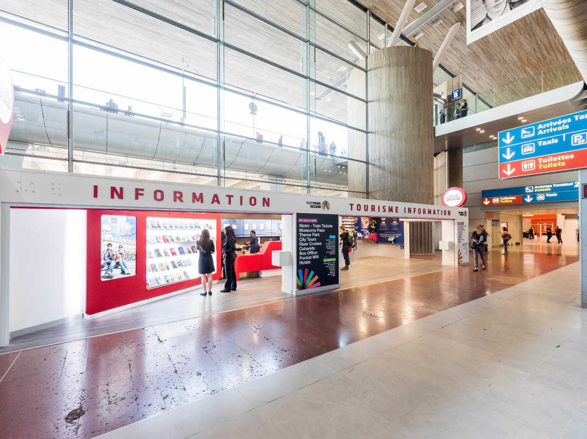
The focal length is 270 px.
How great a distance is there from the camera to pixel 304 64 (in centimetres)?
971

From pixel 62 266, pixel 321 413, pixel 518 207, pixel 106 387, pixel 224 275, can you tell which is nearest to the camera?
pixel 321 413

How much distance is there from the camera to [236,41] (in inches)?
386

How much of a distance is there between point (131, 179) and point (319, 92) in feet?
33.5

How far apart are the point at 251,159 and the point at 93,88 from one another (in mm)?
4064

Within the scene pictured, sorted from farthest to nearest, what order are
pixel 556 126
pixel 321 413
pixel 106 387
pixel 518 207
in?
pixel 518 207 > pixel 556 126 > pixel 106 387 > pixel 321 413

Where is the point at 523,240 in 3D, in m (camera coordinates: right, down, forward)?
(18.74, 1.75, 21.98)

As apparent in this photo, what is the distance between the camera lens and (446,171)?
649 inches

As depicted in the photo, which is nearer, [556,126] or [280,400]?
[280,400]

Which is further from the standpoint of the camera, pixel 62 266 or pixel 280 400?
pixel 62 266

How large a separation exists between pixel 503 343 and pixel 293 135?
7.83 metres

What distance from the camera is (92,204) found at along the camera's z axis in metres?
3.88

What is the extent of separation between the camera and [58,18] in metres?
7.47

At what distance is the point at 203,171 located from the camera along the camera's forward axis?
7305mm

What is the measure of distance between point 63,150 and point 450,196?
12.4 metres

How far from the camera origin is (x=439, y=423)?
2035 millimetres

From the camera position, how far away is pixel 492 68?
1480 cm

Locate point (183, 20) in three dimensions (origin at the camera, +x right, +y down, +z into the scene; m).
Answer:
(-3.60, -6.52, 8.84)

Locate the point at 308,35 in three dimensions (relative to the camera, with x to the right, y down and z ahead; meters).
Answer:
(0.55, -6.76, 9.90)

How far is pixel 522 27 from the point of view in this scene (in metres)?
11.6

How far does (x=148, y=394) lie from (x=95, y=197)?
112 inches

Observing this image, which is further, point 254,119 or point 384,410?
point 254,119

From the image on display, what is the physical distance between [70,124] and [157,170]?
184 centimetres
